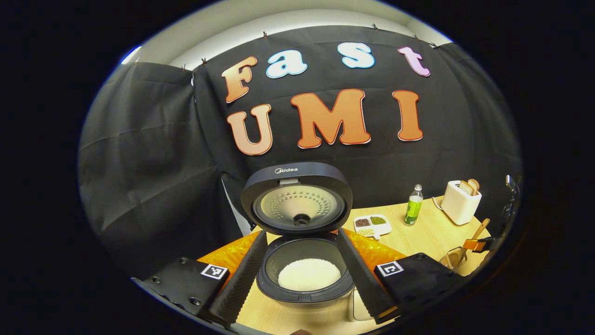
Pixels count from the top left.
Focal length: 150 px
Prompt: between the surface at (315, 241) and the surface at (376, 227) which is further from camera
Use a full sentence.
Response: From the camera's viewpoint, the farther of the surface at (315, 241) and the surface at (376, 227) is the surface at (376, 227).

Prompt: Compute the depth of the surface at (321, 189) in camera coordinates. Use a full sentence.
Response: The z-distance from the camera to the surface at (321, 189) is 26.3 cm.

Prompt: Report the depth value at the surface at (225, 180). Use a full sentence.
Response: The surface at (225, 180) has a depth from the camera of 100.8 cm.

